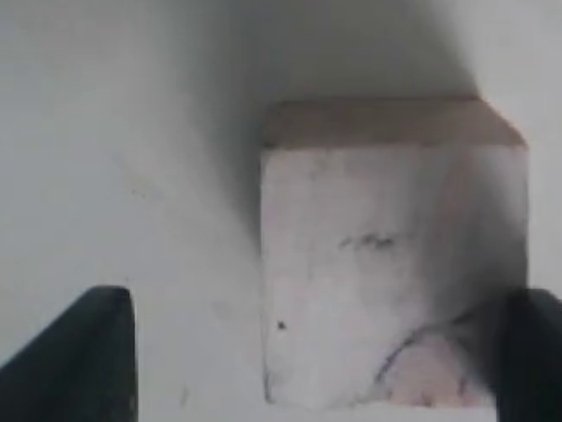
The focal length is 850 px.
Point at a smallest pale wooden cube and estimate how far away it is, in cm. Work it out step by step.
Position in the image: (393, 251)
Edge pixels: (262, 253), (528, 250)
Span in the image = √((528 − 262)² + (253 − 250)²) = 266 px
True span ≈ 3.7 cm
Distance = focal length × true span / span in the image = 850 × 3.7 / 266 = 11.8 cm
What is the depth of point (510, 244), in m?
0.118
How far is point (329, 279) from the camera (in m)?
0.121
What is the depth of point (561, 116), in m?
0.156
